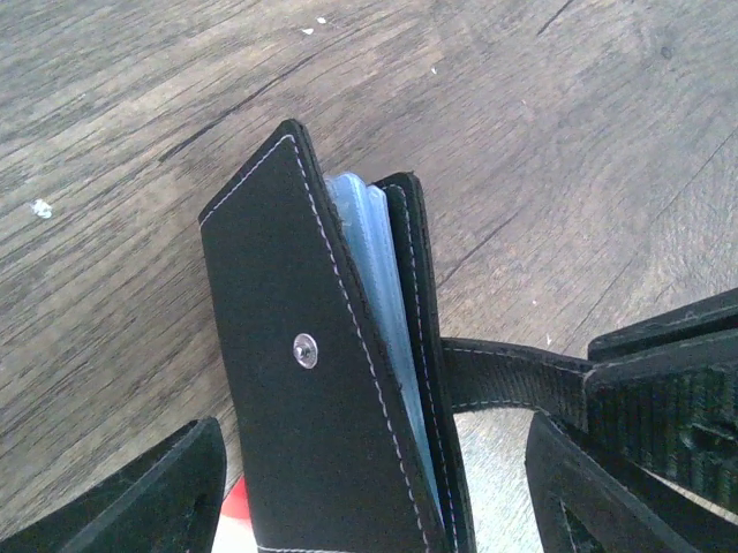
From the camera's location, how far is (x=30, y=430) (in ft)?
0.435

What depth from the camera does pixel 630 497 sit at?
6.0cm

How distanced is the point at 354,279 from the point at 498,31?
0.598ft

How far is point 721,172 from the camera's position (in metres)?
0.255

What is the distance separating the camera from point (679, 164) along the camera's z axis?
24.5cm

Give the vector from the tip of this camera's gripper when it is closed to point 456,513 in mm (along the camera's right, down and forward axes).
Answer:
(18, 17, 4)

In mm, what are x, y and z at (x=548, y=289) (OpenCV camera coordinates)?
(78, 4, 202)

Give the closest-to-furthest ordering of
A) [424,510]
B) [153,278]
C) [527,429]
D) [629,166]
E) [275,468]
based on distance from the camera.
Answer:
[424,510] < [275,468] < [153,278] < [527,429] < [629,166]

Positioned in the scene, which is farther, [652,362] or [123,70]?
[123,70]

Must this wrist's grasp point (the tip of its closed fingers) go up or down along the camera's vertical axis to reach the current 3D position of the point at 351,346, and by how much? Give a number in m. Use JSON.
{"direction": "up", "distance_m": 0.020}

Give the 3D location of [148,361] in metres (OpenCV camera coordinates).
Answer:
(-0.073, 0.026, 0.146)

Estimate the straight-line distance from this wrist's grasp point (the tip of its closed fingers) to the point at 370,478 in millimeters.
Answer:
9

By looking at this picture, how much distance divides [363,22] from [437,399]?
6.58 inches

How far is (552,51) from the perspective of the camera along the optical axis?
22.8cm

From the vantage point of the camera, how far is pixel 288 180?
107 mm

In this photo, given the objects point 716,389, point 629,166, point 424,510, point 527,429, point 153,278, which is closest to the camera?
point 716,389

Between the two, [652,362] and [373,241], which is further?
[373,241]

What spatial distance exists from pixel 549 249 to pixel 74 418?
0.636 ft

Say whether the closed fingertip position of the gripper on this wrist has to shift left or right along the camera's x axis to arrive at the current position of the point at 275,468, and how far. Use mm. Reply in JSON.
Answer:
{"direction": "left", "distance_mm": 28}

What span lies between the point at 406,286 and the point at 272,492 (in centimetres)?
7.3

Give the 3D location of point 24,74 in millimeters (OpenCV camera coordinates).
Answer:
(-115, -68, 148)

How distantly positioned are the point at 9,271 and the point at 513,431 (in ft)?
0.616

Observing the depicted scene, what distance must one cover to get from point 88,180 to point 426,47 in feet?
0.488

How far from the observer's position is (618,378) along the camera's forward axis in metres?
0.076

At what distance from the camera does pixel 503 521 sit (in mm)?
177

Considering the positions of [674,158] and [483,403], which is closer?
[483,403]

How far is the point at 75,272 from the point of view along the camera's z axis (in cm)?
14.3
